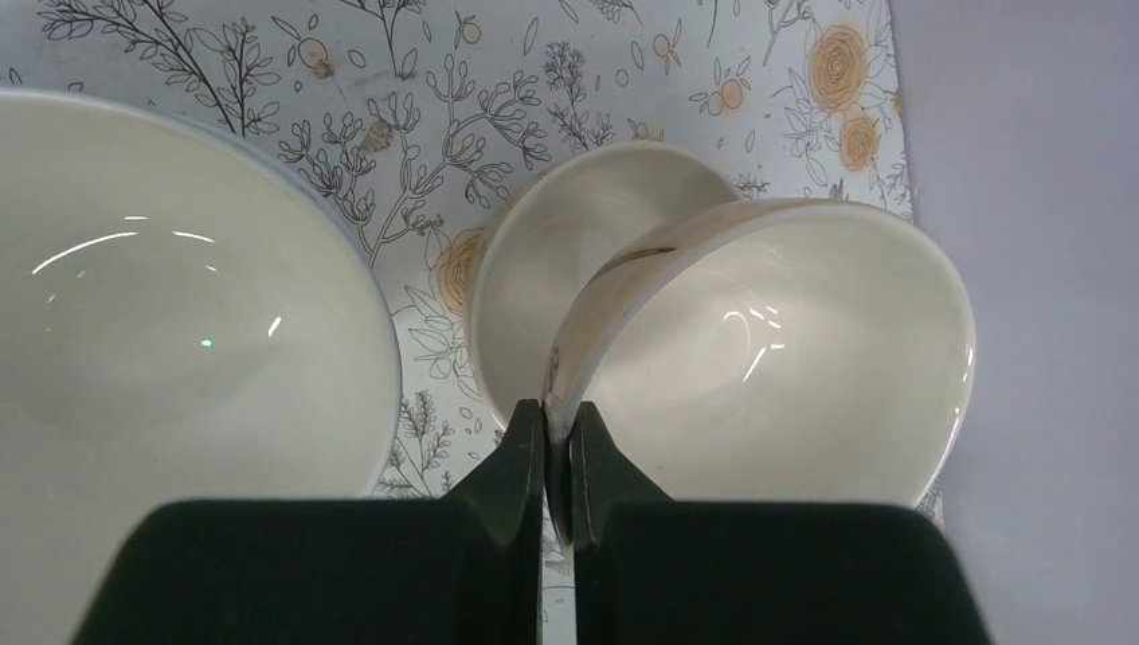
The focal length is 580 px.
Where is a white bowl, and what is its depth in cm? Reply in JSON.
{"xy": [630, 187], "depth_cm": 23.0}
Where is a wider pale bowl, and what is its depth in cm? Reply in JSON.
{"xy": [764, 341], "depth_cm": 18.3}
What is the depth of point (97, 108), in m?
0.100
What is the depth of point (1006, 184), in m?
0.282
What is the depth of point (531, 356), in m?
0.225
